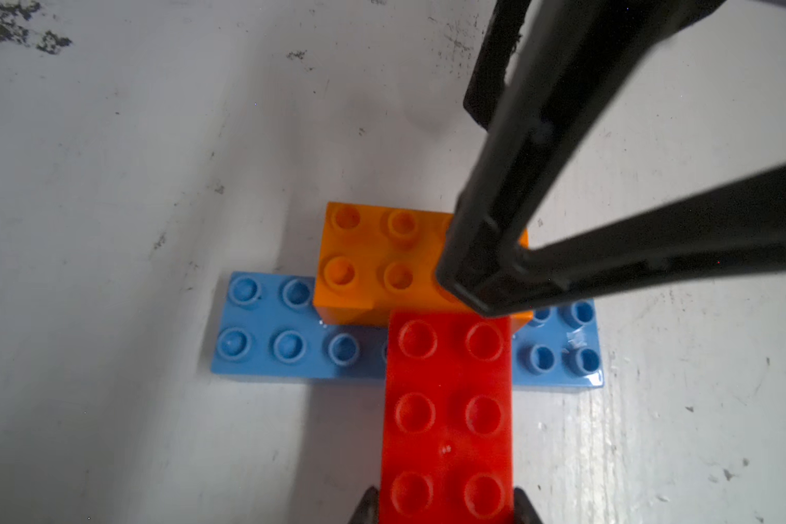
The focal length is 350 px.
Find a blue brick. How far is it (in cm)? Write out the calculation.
Pixel: (275, 338)
Edges: (297, 377), (303, 277)
Span in pixels = sqrt((303 - 297)^2 + (377 - 277)^2) = 100 px
Real span ≈ 2.9 cm
Depth = focal length * real span / span in pixels = 350 * 2.9 / 100 = 10.2 cm
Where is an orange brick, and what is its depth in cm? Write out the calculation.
Pixel: (381, 244)
Edges: (390, 311), (400, 209)
Span in pixels = sqrt((400 - 390)^2 + (311 - 209)^2) = 102 px
Real span ≈ 2.8 cm
Depth = focal length * real span / span in pixels = 350 * 2.8 / 102 = 9.6 cm
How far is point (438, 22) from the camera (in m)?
0.190
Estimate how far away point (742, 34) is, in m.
0.224
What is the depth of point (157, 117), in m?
0.150
